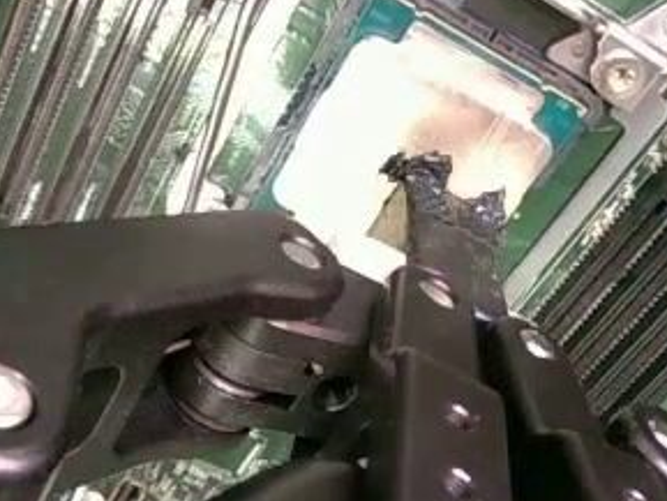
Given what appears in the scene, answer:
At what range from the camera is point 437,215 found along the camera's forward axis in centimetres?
15.4

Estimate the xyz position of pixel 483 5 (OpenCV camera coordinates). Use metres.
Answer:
(0.027, -0.043, 0.164)

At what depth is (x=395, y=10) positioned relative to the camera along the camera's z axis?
0.532 ft

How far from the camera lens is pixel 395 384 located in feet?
0.307

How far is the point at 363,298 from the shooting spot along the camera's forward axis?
12.2 cm

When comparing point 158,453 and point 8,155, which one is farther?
point 8,155

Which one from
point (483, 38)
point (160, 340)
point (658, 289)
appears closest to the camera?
point (160, 340)

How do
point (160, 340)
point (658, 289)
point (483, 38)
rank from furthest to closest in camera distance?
point (658, 289) > point (483, 38) > point (160, 340)

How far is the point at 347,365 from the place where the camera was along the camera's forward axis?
0.112 metres

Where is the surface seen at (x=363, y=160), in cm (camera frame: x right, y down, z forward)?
(0.6, -1.7, 17.4)

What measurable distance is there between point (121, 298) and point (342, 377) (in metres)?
0.035

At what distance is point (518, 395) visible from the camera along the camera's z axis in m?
0.112

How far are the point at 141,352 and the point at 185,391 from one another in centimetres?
1.4

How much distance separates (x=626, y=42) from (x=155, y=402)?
0.107m

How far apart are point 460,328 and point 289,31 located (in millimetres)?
76

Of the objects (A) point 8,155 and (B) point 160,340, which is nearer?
(B) point 160,340

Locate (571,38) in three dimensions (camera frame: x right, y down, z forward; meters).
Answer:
(0.043, -0.038, 0.166)

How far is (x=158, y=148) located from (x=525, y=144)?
0.071 meters

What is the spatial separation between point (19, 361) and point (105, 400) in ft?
0.078

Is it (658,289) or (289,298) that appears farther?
(658,289)

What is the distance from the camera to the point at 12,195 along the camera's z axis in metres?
0.187

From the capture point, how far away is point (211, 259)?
103 millimetres

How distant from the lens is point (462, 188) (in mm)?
176
